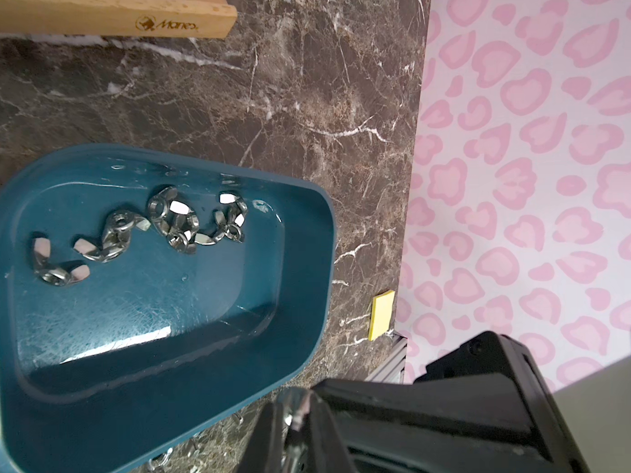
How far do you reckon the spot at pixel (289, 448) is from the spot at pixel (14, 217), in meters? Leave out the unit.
0.180
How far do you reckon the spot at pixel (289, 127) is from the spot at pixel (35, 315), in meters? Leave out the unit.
0.251
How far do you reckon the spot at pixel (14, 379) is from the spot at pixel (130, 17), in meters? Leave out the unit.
0.191
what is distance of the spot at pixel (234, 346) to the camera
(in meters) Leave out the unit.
0.285
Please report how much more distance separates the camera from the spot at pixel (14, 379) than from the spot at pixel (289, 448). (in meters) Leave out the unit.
0.072
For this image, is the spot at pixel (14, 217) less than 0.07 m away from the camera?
no
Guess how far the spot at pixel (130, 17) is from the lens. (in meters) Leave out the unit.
0.142
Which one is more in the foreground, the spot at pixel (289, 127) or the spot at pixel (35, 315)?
spot at pixel (35, 315)
